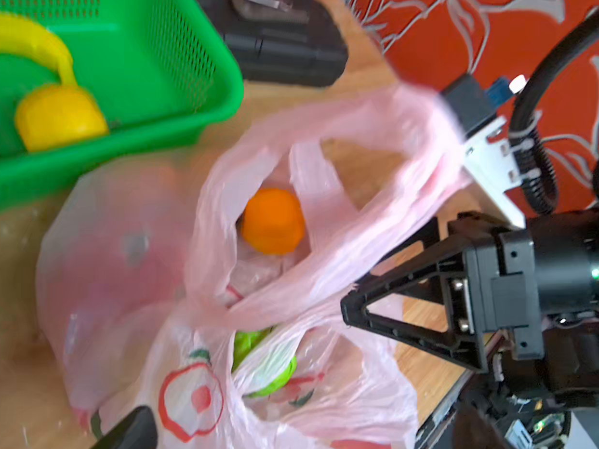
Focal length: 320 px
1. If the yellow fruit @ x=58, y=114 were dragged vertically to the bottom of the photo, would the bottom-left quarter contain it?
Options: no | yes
yes
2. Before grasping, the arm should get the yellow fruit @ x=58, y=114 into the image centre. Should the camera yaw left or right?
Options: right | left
left
